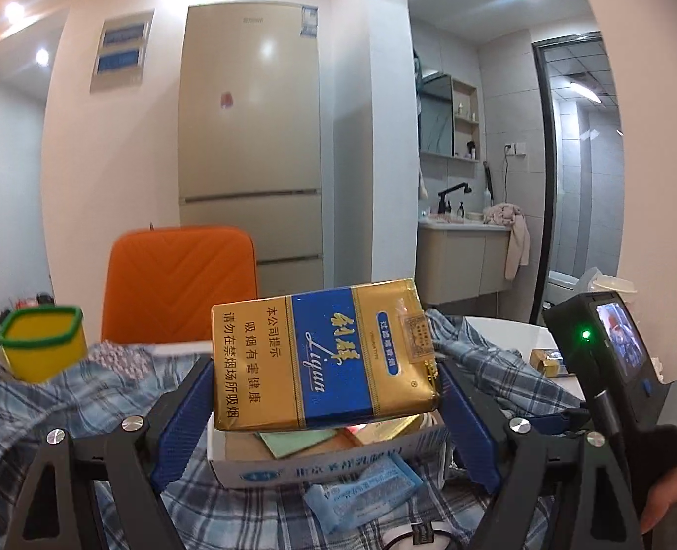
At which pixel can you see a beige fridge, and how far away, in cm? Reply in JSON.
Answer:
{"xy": [251, 138], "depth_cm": 94.8}

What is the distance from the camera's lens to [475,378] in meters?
0.33

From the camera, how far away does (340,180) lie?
5.103 ft

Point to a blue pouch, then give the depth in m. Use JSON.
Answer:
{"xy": [365, 493], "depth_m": 0.178}

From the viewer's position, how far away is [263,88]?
91.2 cm

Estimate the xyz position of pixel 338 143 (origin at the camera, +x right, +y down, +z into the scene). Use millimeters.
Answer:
(6, -704, 1520)

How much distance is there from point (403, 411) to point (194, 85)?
1.14m

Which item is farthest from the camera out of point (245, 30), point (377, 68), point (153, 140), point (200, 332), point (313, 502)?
point (153, 140)

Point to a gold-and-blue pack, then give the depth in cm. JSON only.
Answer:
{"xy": [323, 360], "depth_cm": 10.9}

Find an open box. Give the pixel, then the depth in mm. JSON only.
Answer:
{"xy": [325, 464], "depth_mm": 205}

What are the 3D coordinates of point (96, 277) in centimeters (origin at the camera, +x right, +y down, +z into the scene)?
(-128.8, 0.9, 123.9)

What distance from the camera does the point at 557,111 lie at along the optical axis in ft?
7.55

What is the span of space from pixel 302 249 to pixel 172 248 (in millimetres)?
637

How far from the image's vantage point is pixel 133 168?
1196 millimetres

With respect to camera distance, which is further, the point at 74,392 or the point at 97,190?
the point at 97,190

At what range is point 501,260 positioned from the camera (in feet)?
5.42

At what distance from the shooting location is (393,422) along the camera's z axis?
24.5cm

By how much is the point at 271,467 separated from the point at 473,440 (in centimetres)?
17.9

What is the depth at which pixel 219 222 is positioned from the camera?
0.98 metres

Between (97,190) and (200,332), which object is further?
(97,190)

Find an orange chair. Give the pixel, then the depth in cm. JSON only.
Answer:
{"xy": [180, 281], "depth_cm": 50.5}

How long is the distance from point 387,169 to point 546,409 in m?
1.17
